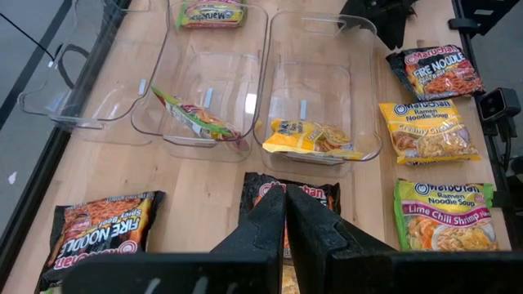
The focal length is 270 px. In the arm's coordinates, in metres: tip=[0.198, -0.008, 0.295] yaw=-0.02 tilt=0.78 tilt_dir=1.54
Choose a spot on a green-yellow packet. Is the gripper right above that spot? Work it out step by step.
Green-yellow packet: pixel (200, 121)
Spot straight below the gripper: (269, 250)
Error right in the image ~ -0.086 m
Error up in the image ~ 0.137 m
Image right, in the arm's axes = (cos(yaw), sin(yaw)) = (cos(-0.02), sin(-0.02)) = (1.000, -0.020)
Image up, in the arm's axes = (-sin(yaw), cos(yaw)) = (0.020, 1.000)
Move = error right * image right + error up * image up = -0.086 * (1.000, -0.020) + 0.137 * (0.020, 1.000) = (-0.083, 0.139) m
New position = tip + move = (0.198, -0.008) + (-0.083, 0.139) = (0.115, 0.131) m
Length of the move = sqrt((-0.083)**2 + 0.139**2) = 0.162 m
Lined up (within 0.02 m)? 0.162 >= 0.02, so no
